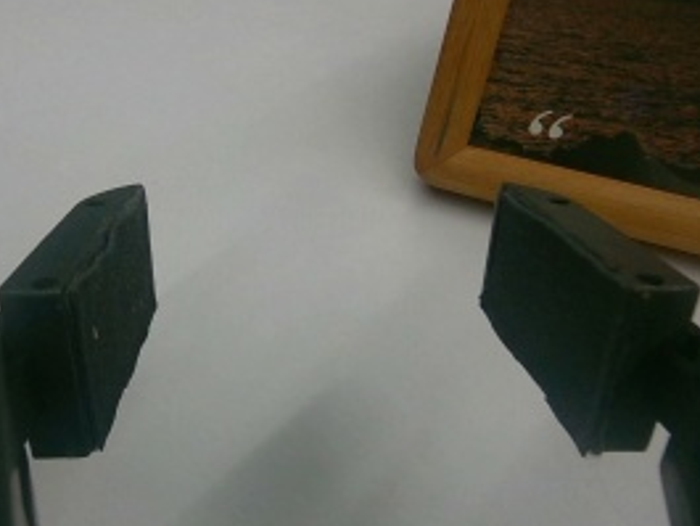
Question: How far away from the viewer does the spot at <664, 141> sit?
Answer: 0.17 meters.

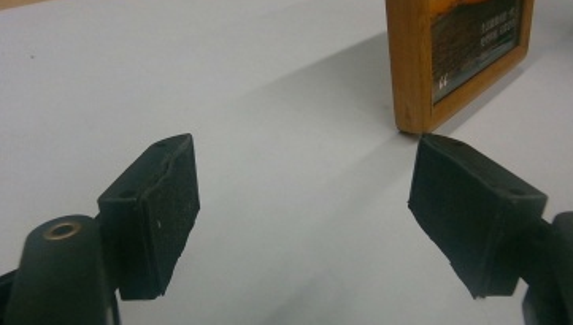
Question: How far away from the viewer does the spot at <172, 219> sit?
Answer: 0.09 meters.

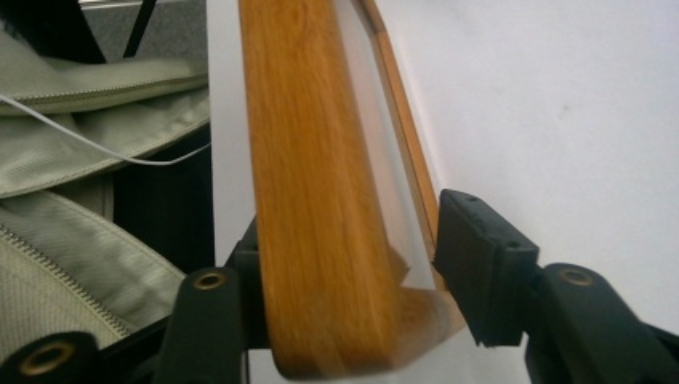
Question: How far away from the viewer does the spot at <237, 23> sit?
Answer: 0.22 meters.

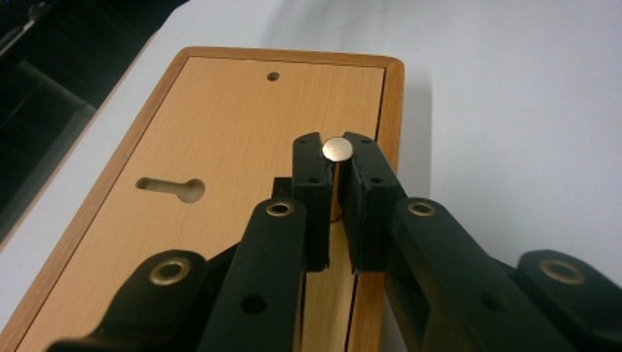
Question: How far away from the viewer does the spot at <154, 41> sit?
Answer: 0.47 meters.

